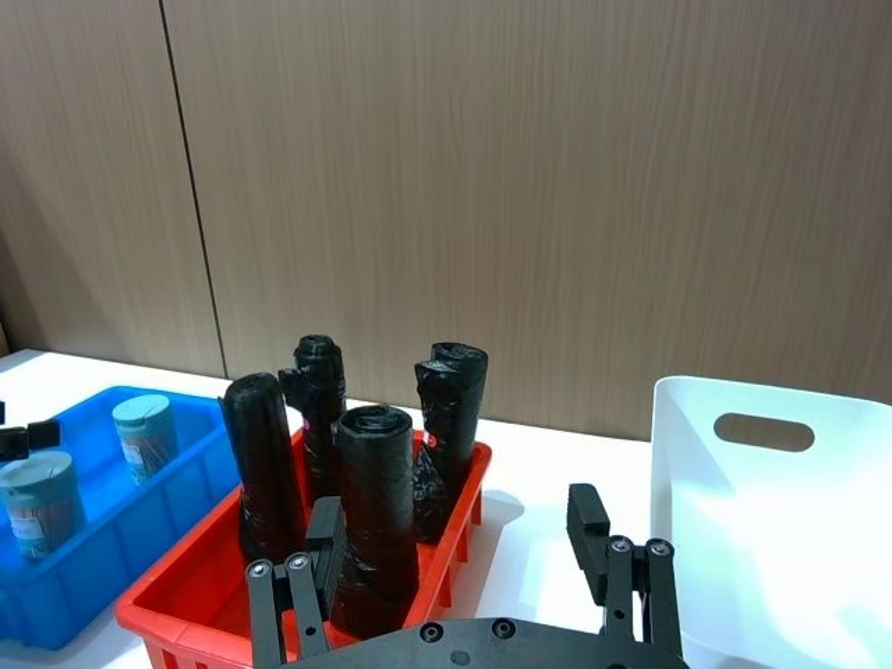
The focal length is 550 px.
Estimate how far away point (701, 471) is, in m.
0.511
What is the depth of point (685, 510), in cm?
49.7
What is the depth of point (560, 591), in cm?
41.7
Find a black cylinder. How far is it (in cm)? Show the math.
Location: (271, 512)
Endpoints: (238, 472), (293, 464)
Size in pixels = √((293 - 238)² + (472 - 464)²) = 56 px
Physical size ≈ 3.7 cm
Depth = focal length · physical size / size in pixels = 550 · 3.7 / 56 = 36.3 cm
